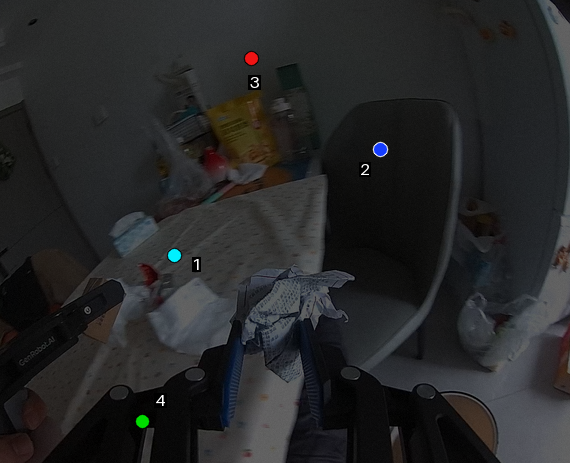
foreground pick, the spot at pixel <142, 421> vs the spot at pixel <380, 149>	spot at pixel <142, 421>
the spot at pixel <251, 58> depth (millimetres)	861
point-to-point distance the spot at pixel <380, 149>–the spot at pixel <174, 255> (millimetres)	594
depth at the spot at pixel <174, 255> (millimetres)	495
